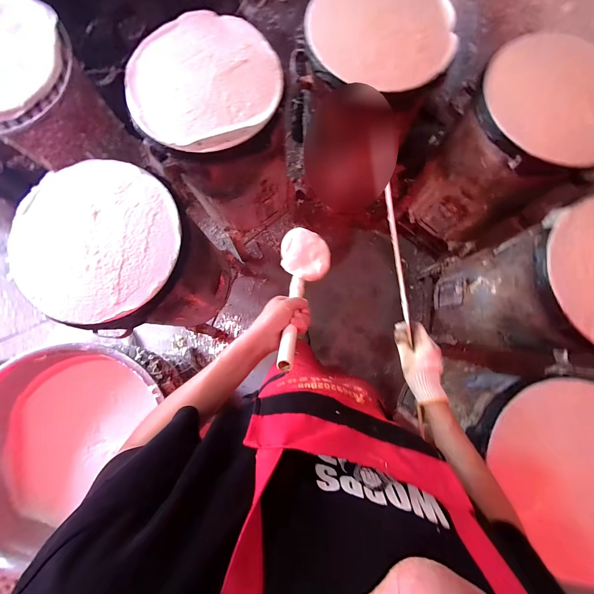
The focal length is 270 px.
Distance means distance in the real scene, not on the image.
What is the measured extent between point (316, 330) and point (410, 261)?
646 mm

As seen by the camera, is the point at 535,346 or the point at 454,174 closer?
the point at 535,346

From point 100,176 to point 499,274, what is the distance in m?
1.084

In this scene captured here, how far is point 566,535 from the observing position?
1.800 feet

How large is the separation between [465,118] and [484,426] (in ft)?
2.639

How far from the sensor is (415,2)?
696 millimetres

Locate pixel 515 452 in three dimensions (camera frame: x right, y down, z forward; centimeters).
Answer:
(47.6, 33.8, 59.5)

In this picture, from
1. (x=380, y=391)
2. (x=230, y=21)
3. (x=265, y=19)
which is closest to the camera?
(x=230, y=21)

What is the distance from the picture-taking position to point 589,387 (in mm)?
546

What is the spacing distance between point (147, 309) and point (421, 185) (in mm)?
1077

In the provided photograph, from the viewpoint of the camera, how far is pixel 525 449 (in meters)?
0.589

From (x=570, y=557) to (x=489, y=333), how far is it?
0.539m

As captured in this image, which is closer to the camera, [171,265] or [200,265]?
[171,265]

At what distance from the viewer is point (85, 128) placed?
2.659 ft

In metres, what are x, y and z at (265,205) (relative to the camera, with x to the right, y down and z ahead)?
(-0.116, -0.338, 1.013)

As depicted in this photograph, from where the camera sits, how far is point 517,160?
67.7 cm

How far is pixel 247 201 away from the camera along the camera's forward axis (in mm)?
953

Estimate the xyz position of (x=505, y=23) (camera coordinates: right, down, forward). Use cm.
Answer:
(84.1, -110.2, 110.1)

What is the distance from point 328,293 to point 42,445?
1.237m

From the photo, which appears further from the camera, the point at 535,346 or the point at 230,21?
the point at 535,346

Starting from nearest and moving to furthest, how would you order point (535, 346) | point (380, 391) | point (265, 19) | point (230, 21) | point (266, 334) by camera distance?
point (266, 334), point (230, 21), point (535, 346), point (380, 391), point (265, 19)

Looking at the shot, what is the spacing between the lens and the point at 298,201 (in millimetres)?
1511

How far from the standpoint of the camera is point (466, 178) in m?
0.860
